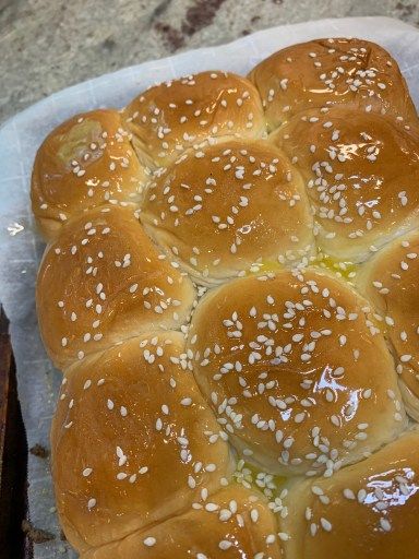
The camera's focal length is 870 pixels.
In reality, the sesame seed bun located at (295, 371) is 7.0 cm wide.
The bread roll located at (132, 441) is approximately 7.0 cm in width.
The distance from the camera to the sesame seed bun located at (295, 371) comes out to 26.6 cm.
